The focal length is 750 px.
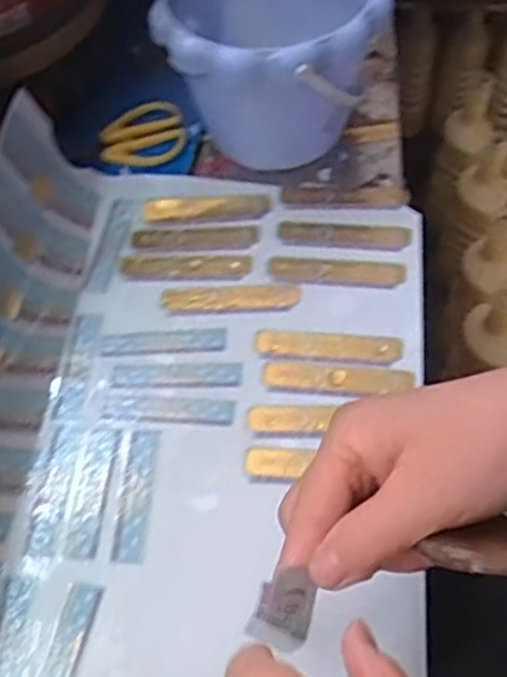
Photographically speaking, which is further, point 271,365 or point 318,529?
point 271,365

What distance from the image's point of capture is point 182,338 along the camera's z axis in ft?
1.63

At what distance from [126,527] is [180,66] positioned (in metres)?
0.29

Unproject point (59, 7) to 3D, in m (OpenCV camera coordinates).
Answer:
(-0.127, -0.214, 0.516)

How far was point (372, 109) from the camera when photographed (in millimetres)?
614

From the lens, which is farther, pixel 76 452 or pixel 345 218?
pixel 345 218

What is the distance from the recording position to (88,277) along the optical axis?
1.753 feet

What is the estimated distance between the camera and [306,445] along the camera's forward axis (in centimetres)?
43.7

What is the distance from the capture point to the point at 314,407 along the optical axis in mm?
451

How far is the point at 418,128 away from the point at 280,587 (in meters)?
1.24

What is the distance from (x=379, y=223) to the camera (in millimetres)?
543

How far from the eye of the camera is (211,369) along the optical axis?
47.9cm

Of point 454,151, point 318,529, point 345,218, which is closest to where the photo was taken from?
point 318,529

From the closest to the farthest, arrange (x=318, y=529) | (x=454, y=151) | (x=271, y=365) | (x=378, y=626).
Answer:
(x=318, y=529) < (x=378, y=626) < (x=271, y=365) < (x=454, y=151)

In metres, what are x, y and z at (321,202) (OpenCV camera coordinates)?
(0.050, -0.098, 0.562)

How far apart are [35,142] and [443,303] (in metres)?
0.69

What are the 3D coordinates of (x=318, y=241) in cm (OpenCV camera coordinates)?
(4.6, -6.7, 53.7)

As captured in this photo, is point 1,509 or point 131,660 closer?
point 131,660

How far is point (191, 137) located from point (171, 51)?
102 mm

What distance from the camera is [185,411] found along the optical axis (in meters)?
0.46

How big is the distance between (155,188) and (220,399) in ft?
0.62

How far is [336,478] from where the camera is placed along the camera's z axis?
0.929ft

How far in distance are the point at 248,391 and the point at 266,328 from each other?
49 mm
